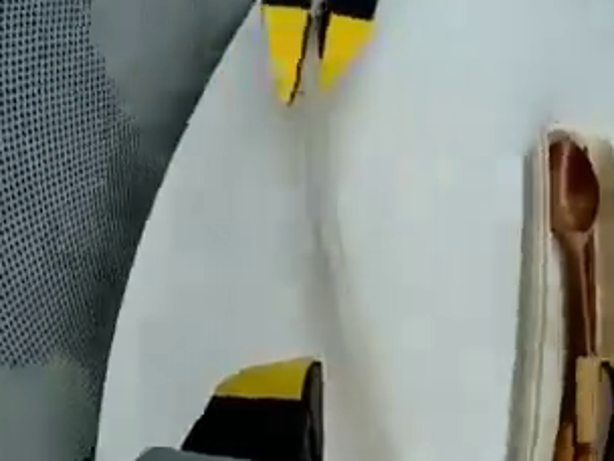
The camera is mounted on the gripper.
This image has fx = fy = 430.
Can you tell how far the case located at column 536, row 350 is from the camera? Approximately 178 millimetres
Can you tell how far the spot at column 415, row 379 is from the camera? Approximately 192 millimetres
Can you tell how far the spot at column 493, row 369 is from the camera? Approximately 191 millimetres
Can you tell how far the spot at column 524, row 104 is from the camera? Approximately 247 millimetres
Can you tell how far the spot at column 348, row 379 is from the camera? Approximately 194 millimetres
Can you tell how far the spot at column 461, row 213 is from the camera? Approximately 221 millimetres
